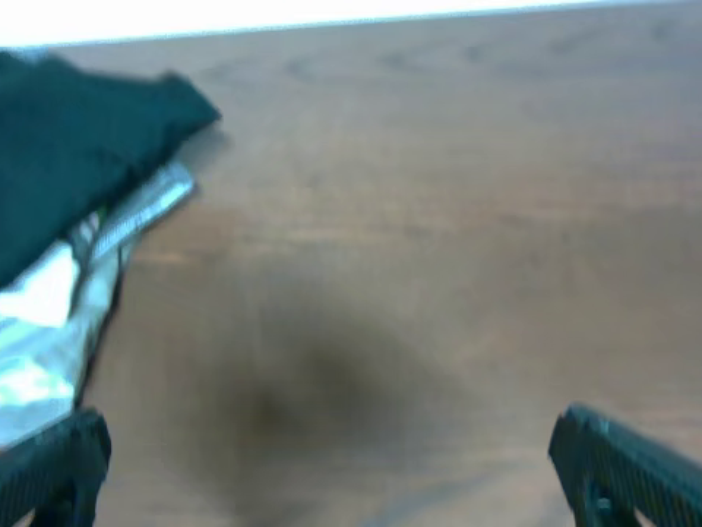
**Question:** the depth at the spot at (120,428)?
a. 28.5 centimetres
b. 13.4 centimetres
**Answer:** a. 28.5 centimetres

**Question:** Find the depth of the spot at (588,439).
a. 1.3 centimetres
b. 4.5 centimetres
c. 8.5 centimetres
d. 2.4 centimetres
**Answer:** c. 8.5 centimetres

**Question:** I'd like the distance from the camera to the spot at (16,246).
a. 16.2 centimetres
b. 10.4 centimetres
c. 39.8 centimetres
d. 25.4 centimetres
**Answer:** d. 25.4 centimetres

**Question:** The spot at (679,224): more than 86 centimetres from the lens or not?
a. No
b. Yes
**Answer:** a. No

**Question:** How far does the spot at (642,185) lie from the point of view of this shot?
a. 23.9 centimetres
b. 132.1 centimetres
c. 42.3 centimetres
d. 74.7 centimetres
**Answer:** c. 42.3 centimetres

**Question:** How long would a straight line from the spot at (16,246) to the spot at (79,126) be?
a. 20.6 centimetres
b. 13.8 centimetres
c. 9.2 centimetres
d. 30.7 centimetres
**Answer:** c. 9.2 centimetres

